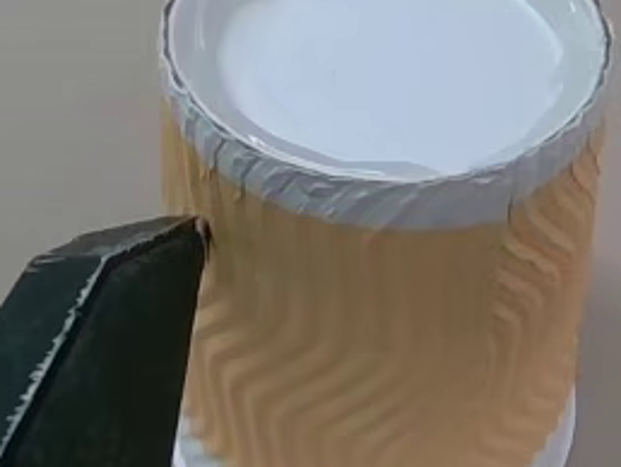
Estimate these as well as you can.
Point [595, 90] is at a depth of 11.5 cm.
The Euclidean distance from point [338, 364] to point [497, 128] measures 3.5 cm.
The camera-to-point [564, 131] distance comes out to 11.0 cm.
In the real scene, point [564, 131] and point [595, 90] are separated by 0.9 cm, point to point.
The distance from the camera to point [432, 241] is 10.8 cm.
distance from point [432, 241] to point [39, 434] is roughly 5.5 cm
